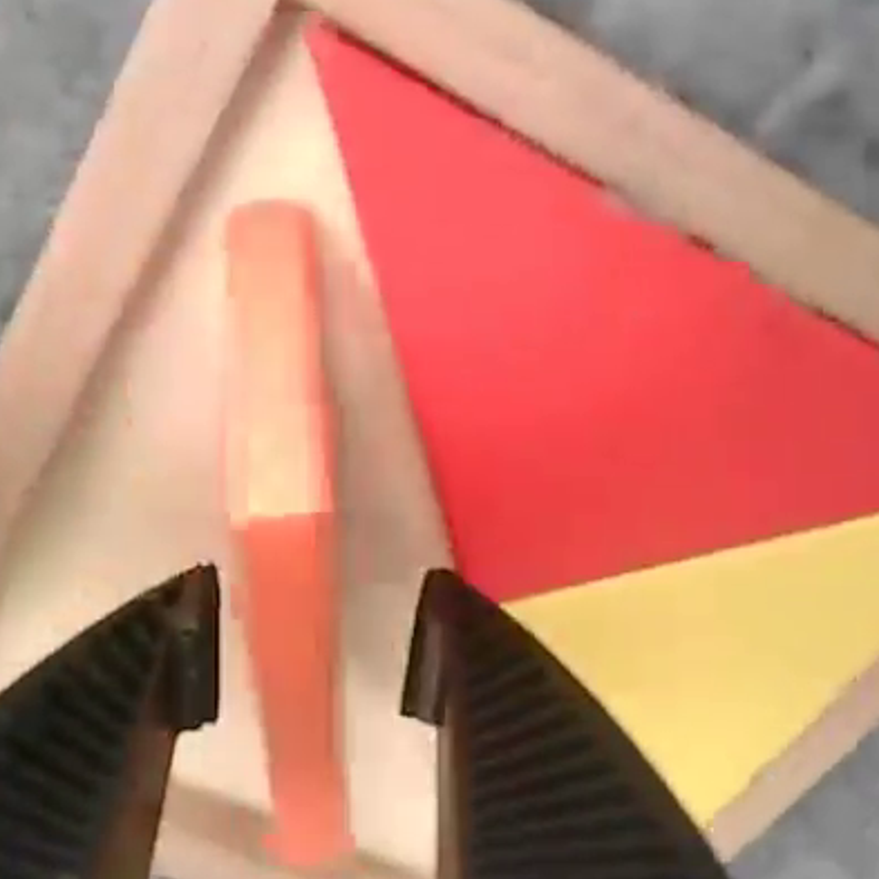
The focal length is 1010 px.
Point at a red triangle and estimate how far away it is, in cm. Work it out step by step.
Position in the image: (629, 405)
Edges: (470, 576), (668, 231)
Apparent size = sqrt((668 - 470)^2 + (576 - 231)^2) = 398 px
True size ≈ 4.7 cm
Distance from the camera = focal length * true size / apparent size = 1010 * 4.7 / 398 = 11.9 cm
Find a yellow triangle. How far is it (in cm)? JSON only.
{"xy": [719, 651], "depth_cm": 12.8}
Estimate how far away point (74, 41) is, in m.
0.103
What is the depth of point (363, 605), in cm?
13.2
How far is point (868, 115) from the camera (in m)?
0.105
